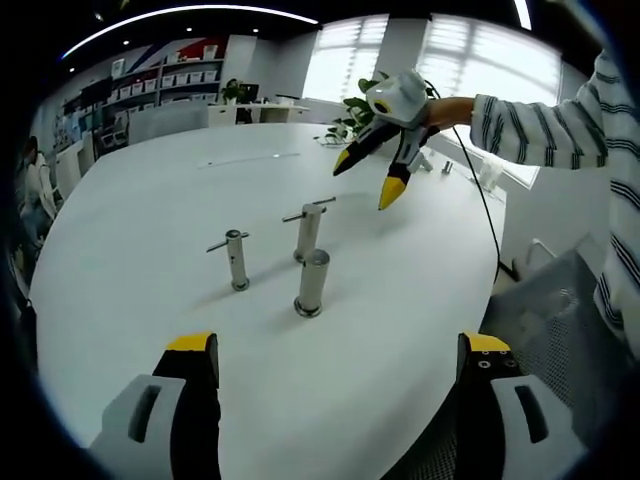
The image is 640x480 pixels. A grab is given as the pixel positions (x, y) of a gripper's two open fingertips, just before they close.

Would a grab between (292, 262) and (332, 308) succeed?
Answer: Yes

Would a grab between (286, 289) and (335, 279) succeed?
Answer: Yes

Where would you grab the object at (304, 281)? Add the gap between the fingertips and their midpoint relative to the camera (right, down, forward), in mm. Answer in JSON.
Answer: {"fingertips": [[288, 279], [335, 289]], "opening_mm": 41, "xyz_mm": [-18, 33, 173]}

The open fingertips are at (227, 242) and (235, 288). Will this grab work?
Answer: Yes

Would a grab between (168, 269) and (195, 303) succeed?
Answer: No

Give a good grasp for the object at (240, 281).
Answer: [[217, 255], [258, 266]]

